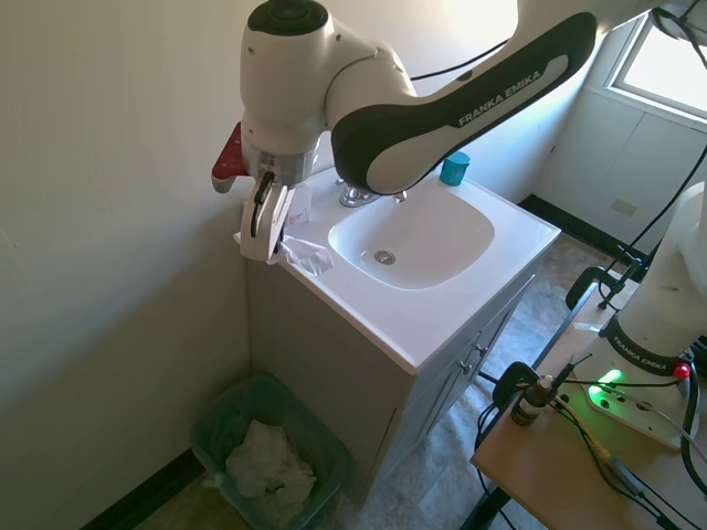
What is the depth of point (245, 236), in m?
0.50
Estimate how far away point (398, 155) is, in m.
0.40
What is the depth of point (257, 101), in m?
0.43
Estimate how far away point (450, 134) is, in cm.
40.2
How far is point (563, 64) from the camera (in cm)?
38.7
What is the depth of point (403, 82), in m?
0.45
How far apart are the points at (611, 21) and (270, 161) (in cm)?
35.6
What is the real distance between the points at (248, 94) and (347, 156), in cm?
12.3
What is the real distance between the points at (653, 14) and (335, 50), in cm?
38.0
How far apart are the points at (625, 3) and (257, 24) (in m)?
0.33
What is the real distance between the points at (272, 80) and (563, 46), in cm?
25.8
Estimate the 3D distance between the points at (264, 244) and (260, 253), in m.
0.02
